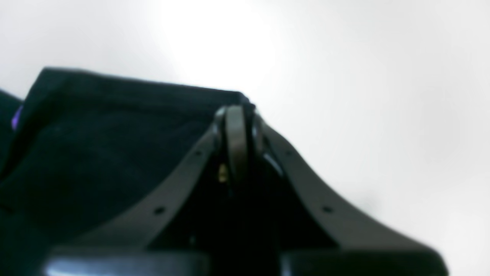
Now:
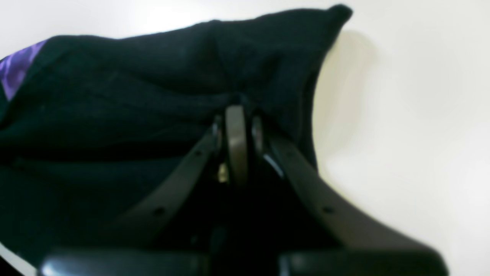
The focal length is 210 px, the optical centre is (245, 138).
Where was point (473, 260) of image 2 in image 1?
out of view
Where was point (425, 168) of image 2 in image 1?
out of view
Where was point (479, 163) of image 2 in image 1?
out of view
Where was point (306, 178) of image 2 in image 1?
on the gripper
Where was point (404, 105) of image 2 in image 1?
out of view
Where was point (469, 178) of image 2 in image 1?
out of view
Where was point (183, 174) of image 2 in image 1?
on the gripper
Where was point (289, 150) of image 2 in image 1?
on the gripper
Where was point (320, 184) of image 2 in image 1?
on the gripper
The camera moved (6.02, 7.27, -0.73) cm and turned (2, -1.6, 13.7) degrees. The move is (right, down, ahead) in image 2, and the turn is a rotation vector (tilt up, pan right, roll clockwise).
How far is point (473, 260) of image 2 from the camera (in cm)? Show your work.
Same point in image 1: out of view, so can't triangulate
Estimated depth ≈ 10.2 cm
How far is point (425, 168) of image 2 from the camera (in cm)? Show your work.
Same point in image 1: out of view, so can't triangulate
Estimated depth ≈ 10.9 cm
